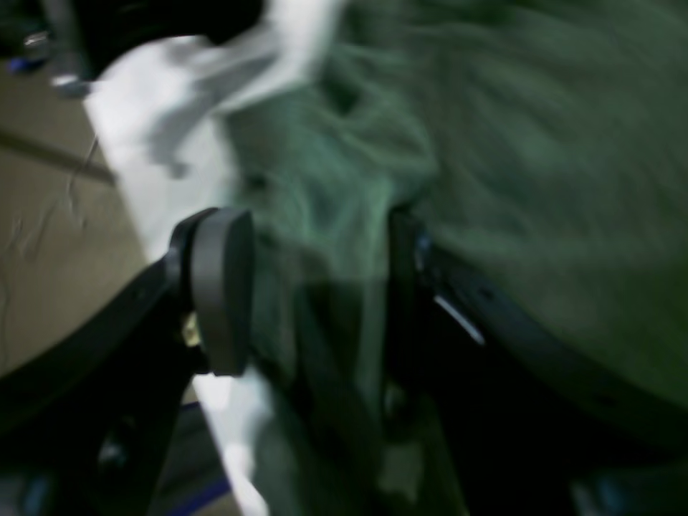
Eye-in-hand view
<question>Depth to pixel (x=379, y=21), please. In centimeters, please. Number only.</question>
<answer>15.3</answer>
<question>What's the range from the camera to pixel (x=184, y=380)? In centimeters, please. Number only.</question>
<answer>8.9</answer>
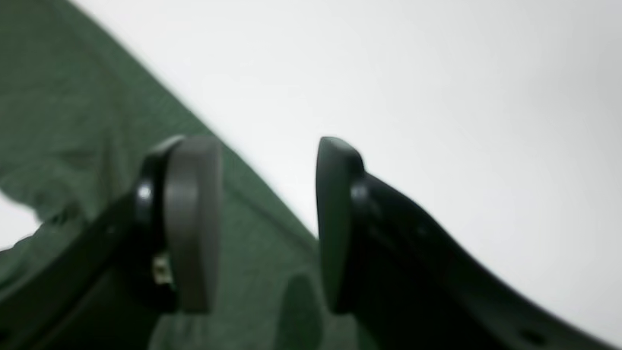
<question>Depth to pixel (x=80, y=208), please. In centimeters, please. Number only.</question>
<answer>26.6</answer>
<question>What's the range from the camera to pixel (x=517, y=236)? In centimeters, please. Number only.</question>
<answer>25.3</answer>
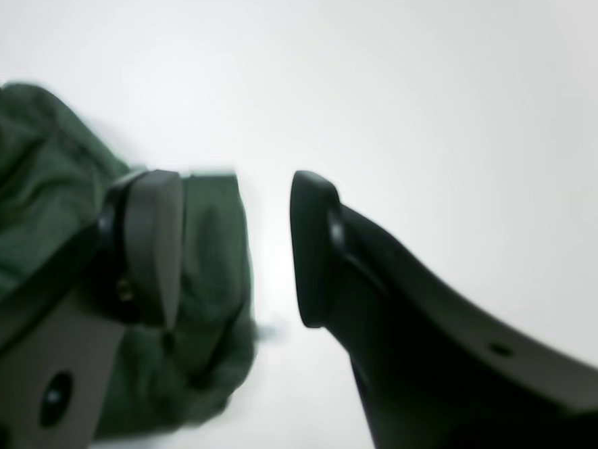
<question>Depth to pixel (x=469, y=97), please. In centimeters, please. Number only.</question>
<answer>26.2</answer>
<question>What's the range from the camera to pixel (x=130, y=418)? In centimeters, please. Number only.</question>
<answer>20.0</answer>
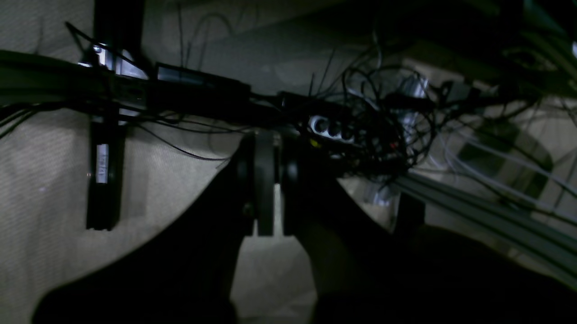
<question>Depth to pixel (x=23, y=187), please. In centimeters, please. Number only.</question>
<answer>21.4</answer>
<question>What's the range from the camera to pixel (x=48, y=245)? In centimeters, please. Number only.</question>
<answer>23.1</answer>
